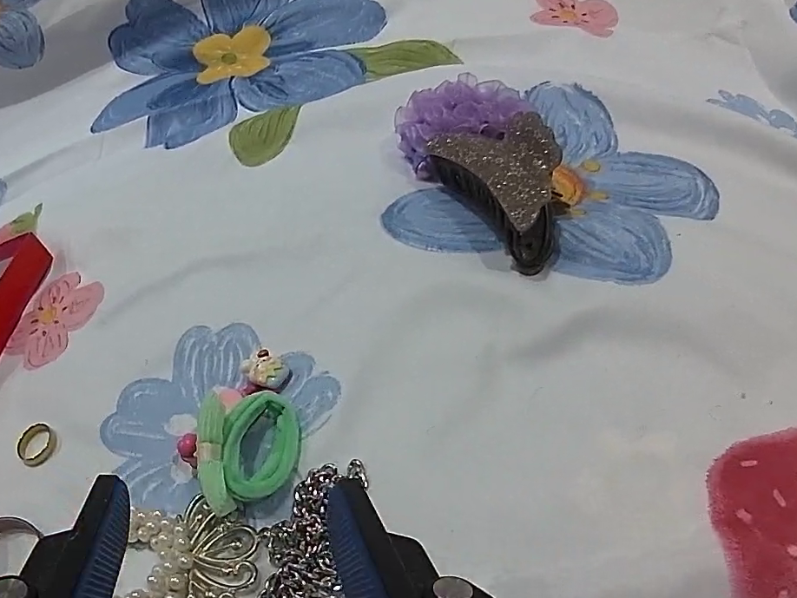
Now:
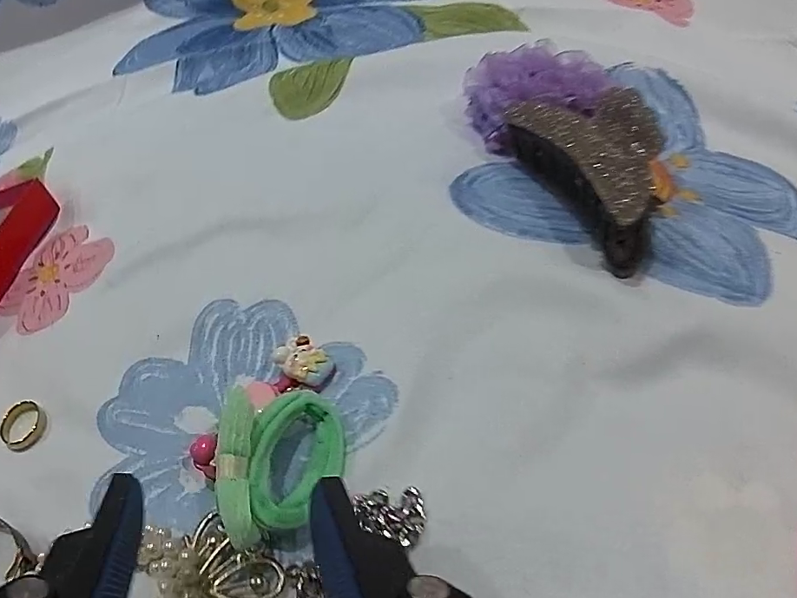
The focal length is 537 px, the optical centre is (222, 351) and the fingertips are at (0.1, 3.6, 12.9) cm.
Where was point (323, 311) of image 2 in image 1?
[283, 329]
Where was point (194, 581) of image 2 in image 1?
[187, 548]
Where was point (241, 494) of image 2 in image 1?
[217, 473]
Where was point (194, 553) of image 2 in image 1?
[185, 527]
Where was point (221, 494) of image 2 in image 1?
[202, 477]
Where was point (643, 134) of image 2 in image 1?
[542, 150]
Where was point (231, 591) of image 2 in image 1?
[217, 554]
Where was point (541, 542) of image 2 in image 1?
[462, 496]
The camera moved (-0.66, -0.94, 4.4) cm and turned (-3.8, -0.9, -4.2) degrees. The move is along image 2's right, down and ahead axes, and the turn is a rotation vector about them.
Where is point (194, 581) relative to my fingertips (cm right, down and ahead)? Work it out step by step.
Same point in image 1: (187, 548)
Lens distortion: small
Corrected for the turn = (187, 548) rotated by (3.8, 0.9, 4.2) degrees = (183, 506)
Disparity in y = 506 - 581 = -75 px
Pixels from centre = 506 - 351 = 155 px
Depth = (focal length * move down - pixels from centre * move ahead) / disparity = (537 * (-0.94) - 155 * 4.4) / (-75) = (-504.78 - 682) / (-75) = -1186.78 / (-75) = 15.8 cm
Right of the camera: about -0.9 cm
Down from the camera: about 7.3 cm
From the fingertips = (right, down, depth) - fingertips = (-0.9, 7.3, 15.8) - (0.1, 3.6, 12.9) = (-1.0, 3.7, 2.9) cm
Would the fingertips close on that exact spot? no
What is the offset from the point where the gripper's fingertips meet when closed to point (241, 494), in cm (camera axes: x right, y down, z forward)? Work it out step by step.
Same point in image 1: (217, 473)
Lens distortion: small
Corrected for the turn = (217, 473) rotated by (3.8, 0.9, 4.2) degrees = (218, 436)
Disparity in y = 436 - 494 = -58 px
Pixels from centre = 436 - 351 = 85 px
Depth = (focal length * move down - pixels from centre * move ahead) / disparity = (537 * (-0.94) - 85 * 4.4) / (-58) = (-504.78 - 374) / (-58) = -878.78 / (-58) = 15.2 cm
Right of the camera: about 0.5 cm
Down from the camera: about 4.2 cm
From the fingertips = (right, down, depth) - fingertips = (0.5, 4.2, 15.2) - (0.1, 3.6, 12.9) = (0.4, 0.6, 2.3) cm
Would the fingertips close on that exact spot? no
